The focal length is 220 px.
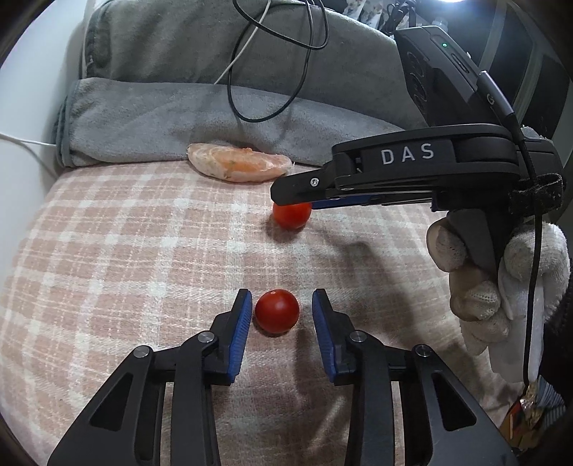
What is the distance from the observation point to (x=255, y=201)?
0.618ft

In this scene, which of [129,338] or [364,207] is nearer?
[129,338]

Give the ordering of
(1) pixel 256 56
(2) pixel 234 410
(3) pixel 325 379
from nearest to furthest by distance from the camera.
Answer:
(2) pixel 234 410 → (3) pixel 325 379 → (1) pixel 256 56

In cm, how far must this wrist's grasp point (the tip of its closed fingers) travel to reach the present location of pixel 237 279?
3.1

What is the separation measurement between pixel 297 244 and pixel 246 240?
0.128 feet

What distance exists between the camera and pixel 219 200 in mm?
179

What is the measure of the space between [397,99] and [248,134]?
0.22 meters

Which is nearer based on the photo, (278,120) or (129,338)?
(129,338)

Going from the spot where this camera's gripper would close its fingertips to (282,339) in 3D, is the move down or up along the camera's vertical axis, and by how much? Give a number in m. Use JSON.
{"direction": "down", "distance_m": 0.024}

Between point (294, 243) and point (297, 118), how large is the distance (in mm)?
142

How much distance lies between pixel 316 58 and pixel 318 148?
117 mm

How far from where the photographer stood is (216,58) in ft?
0.59

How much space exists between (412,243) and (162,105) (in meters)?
0.31

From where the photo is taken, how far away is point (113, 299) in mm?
102

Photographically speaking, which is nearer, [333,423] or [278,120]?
[333,423]

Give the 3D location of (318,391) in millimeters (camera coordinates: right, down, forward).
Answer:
(20, 85, 101)

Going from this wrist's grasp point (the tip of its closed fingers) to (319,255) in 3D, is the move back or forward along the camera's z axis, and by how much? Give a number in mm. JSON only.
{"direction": "forward", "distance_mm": 38}

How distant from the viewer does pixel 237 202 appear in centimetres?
18.3

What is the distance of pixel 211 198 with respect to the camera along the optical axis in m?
0.18

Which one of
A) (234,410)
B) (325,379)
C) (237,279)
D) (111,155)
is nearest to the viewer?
(234,410)

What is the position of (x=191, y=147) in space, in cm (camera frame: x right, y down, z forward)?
(-9.2, -9.1, 19.5)

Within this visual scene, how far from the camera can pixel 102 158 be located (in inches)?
6.46

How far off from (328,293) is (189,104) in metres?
0.23

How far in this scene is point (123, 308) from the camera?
10.1 centimetres

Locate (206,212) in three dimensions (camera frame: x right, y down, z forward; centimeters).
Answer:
(-6.0, -2.0, 16.6)

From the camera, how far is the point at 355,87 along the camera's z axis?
0.746 ft

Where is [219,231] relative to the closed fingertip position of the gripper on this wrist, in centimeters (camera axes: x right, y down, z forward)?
(-4.6, -4.0, 2.8)
